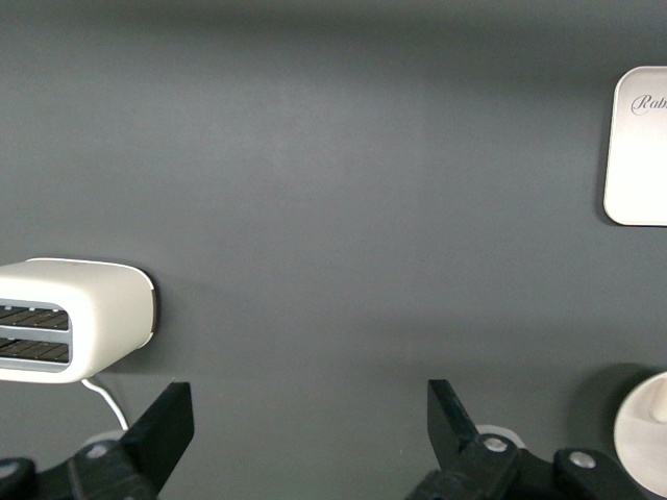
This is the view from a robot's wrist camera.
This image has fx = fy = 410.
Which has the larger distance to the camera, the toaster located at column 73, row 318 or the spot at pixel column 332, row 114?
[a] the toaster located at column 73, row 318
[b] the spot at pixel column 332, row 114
b
